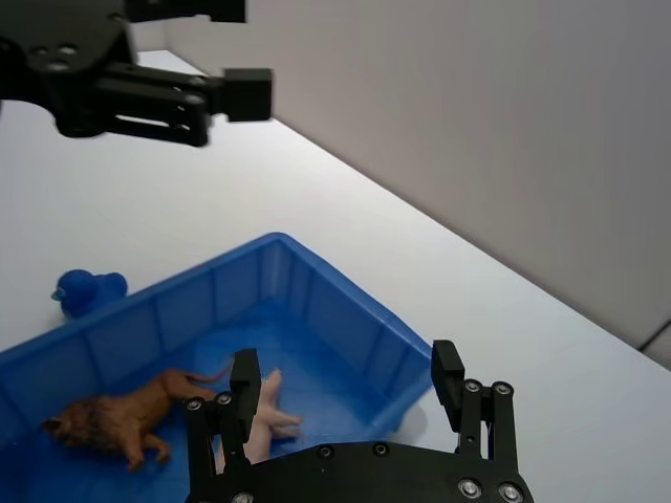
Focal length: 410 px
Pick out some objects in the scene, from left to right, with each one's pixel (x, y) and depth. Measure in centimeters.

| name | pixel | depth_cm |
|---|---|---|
| blue rubber duck | [80, 292] | 32.5 |
| brown lion figurine | [124, 424] | 24.7 |
| blue plastic bin | [351, 368] | 34.0 |

